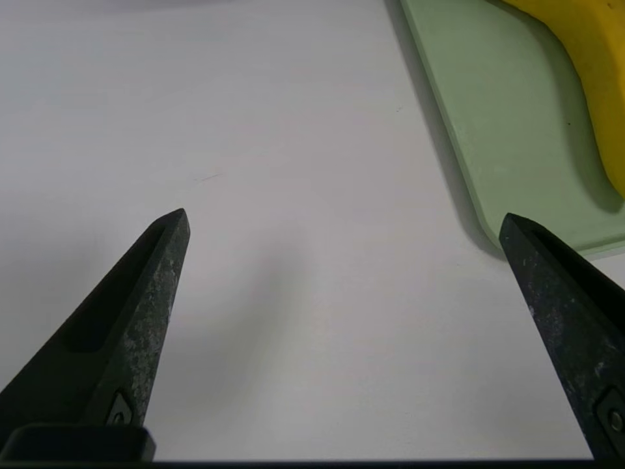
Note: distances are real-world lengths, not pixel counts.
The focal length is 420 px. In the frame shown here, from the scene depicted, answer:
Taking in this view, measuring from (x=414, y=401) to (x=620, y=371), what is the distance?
153 millimetres

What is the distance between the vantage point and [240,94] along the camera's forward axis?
0.866 ft

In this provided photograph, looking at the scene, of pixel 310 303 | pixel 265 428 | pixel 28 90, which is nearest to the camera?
pixel 265 428

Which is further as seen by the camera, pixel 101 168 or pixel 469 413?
pixel 101 168

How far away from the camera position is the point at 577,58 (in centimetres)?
27.6

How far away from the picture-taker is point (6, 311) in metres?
0.214

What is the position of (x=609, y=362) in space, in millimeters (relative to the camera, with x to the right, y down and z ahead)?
(56, 24, 79)

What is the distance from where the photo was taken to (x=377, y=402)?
0.214m

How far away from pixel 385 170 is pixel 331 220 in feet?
0.154

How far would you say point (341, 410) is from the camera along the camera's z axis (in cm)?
21.2

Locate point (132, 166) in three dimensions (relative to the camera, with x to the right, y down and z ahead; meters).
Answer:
(-0.105, -0.040, 0.244)

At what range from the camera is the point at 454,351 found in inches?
8.87

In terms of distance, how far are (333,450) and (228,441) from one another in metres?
0.052

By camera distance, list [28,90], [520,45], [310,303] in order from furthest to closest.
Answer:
[520,45] > [28,90] > [310,303]

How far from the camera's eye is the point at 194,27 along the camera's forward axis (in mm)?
277

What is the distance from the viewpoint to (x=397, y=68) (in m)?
0.279

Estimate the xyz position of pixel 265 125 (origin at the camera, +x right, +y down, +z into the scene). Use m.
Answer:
(-0.029, -0.067, 0.258)

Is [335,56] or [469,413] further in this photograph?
[335,56]

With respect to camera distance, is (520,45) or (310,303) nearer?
(310,303)

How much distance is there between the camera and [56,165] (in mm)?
241

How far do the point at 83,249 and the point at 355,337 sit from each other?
155 mm

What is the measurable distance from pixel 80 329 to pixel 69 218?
180 millimetres

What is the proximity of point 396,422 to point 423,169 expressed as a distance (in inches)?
5.70
